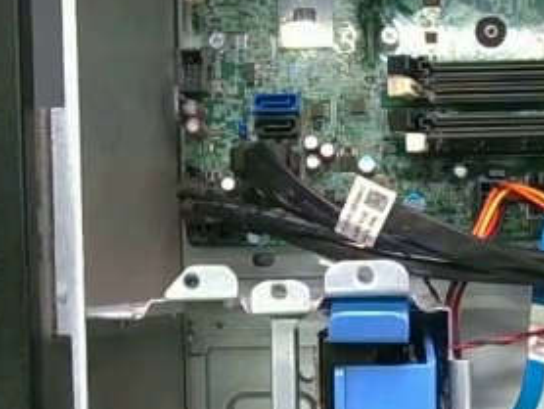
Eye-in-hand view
Tell me how far into the scene the spot at (4,38) sits, measured from the camera. I need it in millimeters. Number only.
Answer:
159
Which is closer to where the photo was taken from, the green circuit board at (537,2) or the spot at (45,388)?
Answer:
spot at (45,388)
What depth would a depth sensor at the camera report for the spot at (533,38)? I need it in millimeters. Number only.
Answer:
297
Where along the depth axis is the spot at (75,14), counting from the camera? I need it in millimeters. Number only.
Answer:
165
Estimate depth: the spot at (288,85). I need it in millimeters. Number only.
Answer:
311
